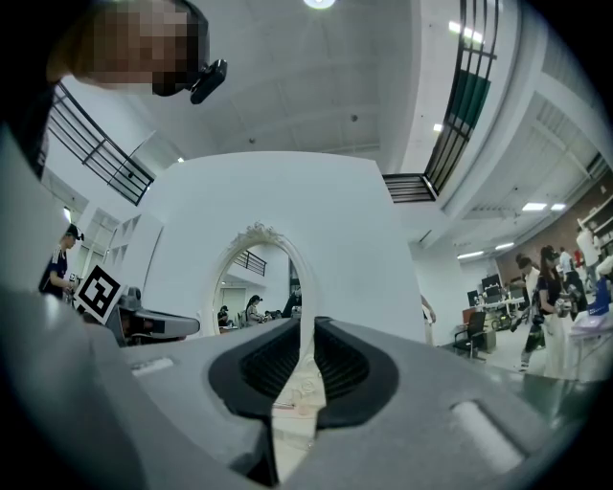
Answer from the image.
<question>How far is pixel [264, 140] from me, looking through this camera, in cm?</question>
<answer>About 400.5 cm.</answer>
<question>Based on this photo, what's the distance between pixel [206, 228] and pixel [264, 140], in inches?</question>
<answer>About 183.5 in, straight-line.</answer>
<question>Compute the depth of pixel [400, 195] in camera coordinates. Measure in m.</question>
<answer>Approximately 2.456 m.</answer>
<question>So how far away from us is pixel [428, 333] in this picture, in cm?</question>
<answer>207.9 cm or so.</answer>
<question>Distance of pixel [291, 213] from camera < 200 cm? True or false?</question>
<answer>true</answer>
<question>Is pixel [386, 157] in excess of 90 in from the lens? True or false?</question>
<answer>true</answer>
